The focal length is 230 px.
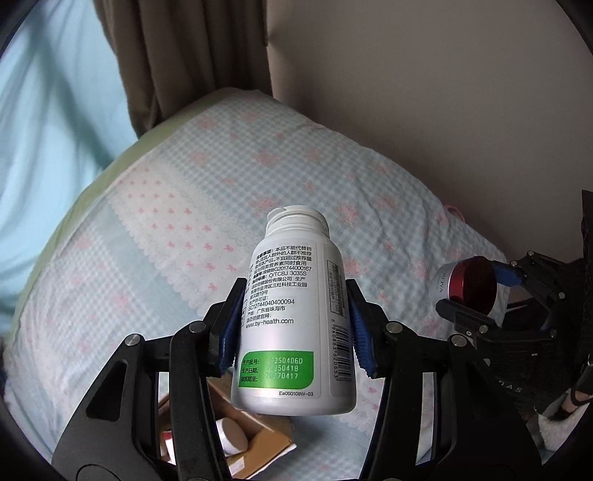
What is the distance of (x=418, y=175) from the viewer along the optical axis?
636 millimetres

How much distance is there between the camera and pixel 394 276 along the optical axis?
39.5 centimetres

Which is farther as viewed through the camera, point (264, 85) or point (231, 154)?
point (264, 85)

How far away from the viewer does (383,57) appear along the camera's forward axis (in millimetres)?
430

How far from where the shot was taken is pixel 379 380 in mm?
314

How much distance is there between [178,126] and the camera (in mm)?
518

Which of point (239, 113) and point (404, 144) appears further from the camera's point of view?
point (404, 144)

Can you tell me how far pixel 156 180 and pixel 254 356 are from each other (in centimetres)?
50.7

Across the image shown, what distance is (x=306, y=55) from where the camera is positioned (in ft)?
1.848

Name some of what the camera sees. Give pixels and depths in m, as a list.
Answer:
- bed [167, 207]: 0.424 m
- white supplement bottle [293, 315]: 0.082 m

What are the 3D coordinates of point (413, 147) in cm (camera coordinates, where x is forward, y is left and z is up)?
(58.1, -34.3, 23.4)

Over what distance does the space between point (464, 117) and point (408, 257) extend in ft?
1.255

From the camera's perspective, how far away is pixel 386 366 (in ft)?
0.207

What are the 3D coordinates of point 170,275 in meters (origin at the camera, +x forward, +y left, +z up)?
(0.369, 0.232, -0.090)

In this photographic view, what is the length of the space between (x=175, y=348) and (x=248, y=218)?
37.3 centimetres

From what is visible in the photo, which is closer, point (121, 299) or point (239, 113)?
point (121, 299)

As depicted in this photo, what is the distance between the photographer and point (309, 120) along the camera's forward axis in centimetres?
57.5

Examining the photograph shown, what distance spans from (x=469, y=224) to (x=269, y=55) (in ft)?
2.931
